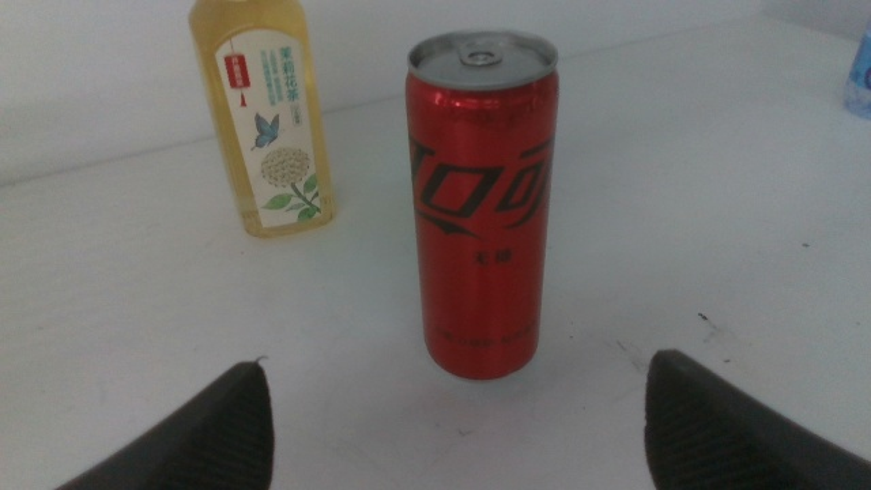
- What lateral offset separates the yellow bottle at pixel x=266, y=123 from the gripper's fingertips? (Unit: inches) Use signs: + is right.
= -3.9
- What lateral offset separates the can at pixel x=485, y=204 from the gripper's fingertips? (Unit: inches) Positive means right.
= +0.6
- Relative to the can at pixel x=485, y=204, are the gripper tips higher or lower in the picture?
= lower
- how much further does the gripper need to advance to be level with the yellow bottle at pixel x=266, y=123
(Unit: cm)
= 25.0
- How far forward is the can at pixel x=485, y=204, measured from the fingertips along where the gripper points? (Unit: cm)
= 11.9
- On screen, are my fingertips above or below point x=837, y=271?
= below
